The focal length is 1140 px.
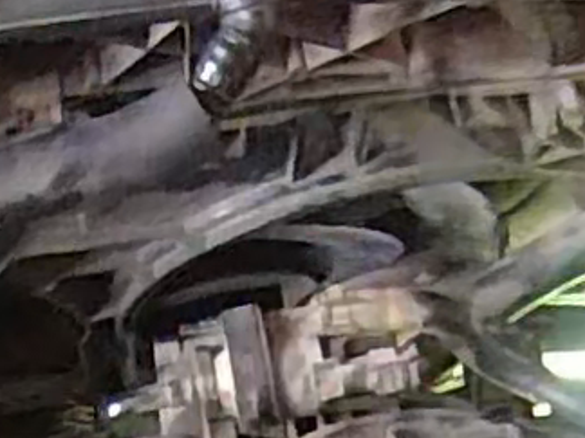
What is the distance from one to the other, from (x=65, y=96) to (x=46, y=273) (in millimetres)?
174

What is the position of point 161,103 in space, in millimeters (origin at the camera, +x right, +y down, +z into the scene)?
(-44, -39, 385)

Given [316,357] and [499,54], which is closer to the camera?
[316,357]

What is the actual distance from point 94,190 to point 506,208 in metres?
0.30

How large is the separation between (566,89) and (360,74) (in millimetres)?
82

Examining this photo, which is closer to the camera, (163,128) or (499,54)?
(163,128)

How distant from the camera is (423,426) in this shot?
0.42 meters

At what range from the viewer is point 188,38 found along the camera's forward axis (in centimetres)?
42.3

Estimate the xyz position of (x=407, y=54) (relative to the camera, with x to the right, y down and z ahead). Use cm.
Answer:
(4.6, -6.7, 47.0)

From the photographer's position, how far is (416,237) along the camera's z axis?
2.152 feet

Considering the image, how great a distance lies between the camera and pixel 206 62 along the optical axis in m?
0.39

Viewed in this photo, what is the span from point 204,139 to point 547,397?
0.16m

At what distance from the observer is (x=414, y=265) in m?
0.66

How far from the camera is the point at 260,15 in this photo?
0.39 metres

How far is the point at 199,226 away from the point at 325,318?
19.0 centimetres

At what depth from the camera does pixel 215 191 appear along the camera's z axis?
0.56 m

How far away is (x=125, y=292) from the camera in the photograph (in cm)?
62.5

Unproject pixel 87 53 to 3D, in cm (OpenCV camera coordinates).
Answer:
(-8.1, -6.6, 44.7)

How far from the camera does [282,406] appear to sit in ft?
1.31

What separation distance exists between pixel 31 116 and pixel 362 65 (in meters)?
0.14
